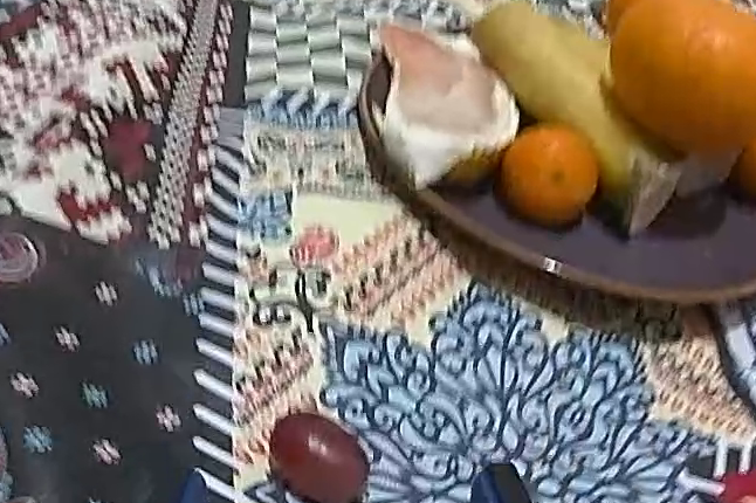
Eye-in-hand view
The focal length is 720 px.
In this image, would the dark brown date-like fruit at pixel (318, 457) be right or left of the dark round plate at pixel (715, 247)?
Left.

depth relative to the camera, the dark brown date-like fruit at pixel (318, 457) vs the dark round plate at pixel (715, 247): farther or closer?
Closer.

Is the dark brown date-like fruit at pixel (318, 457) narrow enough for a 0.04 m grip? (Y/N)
Y.

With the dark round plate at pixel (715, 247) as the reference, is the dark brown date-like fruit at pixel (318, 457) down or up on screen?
Down.

